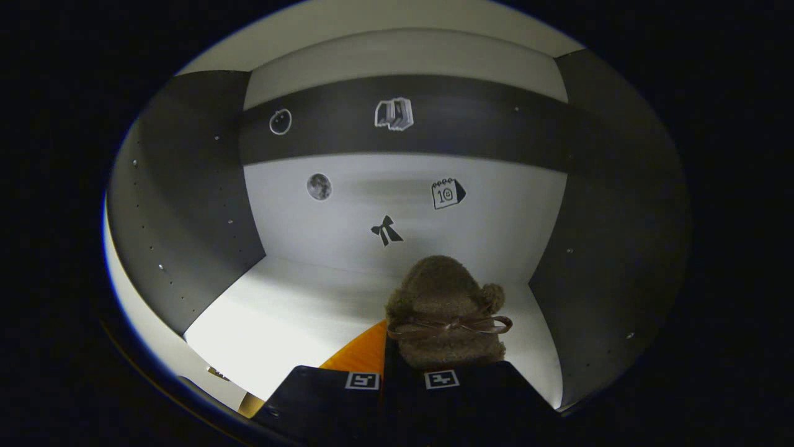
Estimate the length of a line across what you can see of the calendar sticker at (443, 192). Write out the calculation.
True size ≈ 4.1 cm
Edge pixels: (431, 197), (463, 187)
Apparent size = √((463 - 431)² + (197 - 187)²) = 34 px
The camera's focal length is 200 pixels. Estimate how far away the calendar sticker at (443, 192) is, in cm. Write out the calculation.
Distance from the camera = focal length · true size / apparent size = 200 · 4.1 / 34 = 24.1 cm
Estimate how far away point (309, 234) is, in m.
0.29
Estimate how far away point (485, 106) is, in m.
0.17
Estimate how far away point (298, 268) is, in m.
0.31
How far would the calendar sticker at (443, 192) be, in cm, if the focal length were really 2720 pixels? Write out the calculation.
Distance from the camera = focal length · true size / apparent size = 2720 · 4.1 / 34 = 328.0 cm
